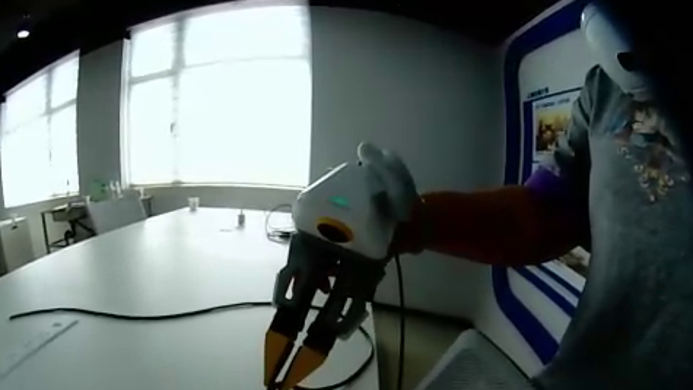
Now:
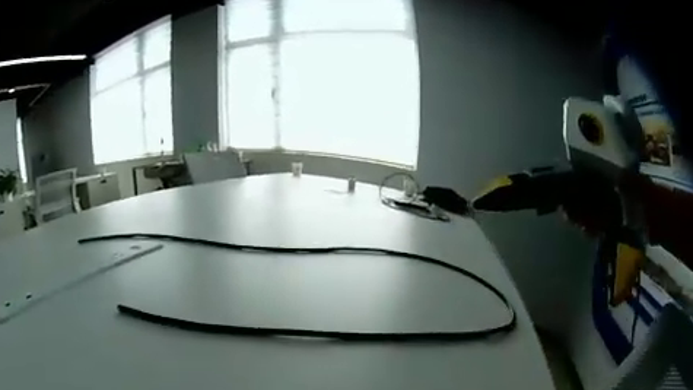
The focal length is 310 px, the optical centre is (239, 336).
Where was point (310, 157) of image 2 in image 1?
[206, 188]
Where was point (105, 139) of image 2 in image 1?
[15, 181]
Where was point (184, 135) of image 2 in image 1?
[88, 174]
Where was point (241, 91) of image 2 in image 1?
[142, 127]
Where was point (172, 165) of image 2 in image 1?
[78, 207]
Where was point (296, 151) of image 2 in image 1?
[193, 183]
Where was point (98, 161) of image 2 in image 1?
[8, 204]
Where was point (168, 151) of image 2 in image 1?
[74, 191]
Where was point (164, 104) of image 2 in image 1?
[69, 143]
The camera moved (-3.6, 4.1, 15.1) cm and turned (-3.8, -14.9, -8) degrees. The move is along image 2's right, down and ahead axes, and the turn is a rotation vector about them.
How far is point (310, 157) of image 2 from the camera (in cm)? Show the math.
Same point in image 1: (206, 188)
Lens distortion: too large to triangulate
Depth ≈ 221.5 cm
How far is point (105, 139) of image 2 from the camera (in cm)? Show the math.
Same point in image 1: (15, 181)
Lens distortion: too large to triangulate
Depth ≈ 384.3 cm
